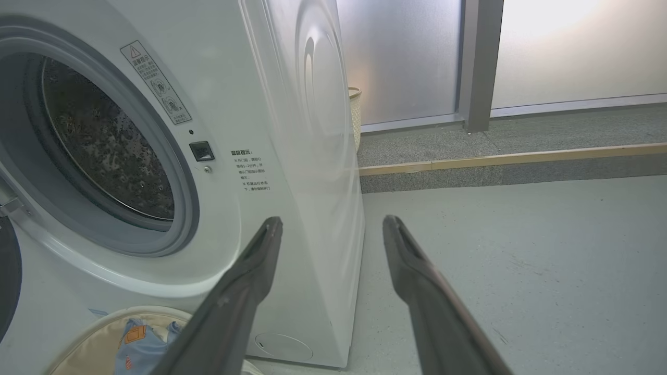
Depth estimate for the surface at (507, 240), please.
Depth: 28.8 inches.
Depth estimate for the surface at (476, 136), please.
Depth: 42.0 inches.
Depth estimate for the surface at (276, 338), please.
Depth: 18.0 inches.
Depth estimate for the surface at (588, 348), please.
Depth: 18.3 inches.
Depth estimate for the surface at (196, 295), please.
Depth: 16.6 inches.
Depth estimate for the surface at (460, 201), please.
Depth: 36.2 inches.
